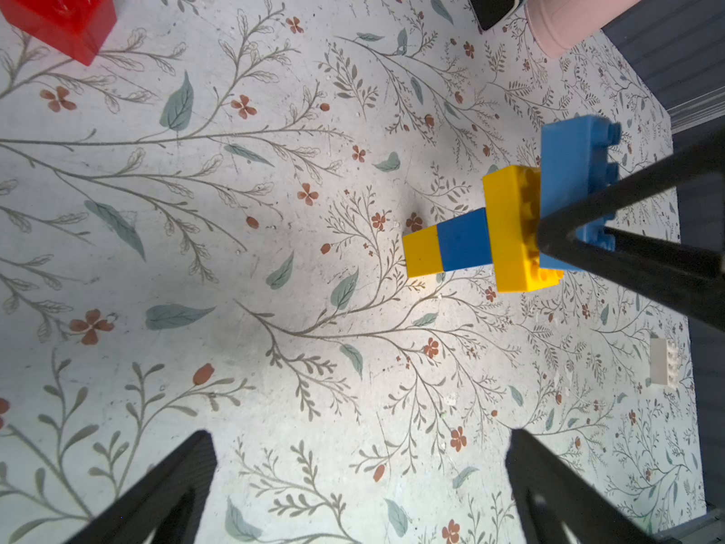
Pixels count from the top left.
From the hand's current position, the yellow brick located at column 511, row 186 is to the right.
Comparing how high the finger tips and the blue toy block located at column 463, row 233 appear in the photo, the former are lower.
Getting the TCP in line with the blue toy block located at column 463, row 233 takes 0.064 m right and 0.025 m up.
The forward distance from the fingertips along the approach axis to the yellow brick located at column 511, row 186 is 0.082 m.
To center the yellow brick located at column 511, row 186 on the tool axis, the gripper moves 0.072 m right and 0.057 m up.
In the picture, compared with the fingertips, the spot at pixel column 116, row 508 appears lower.
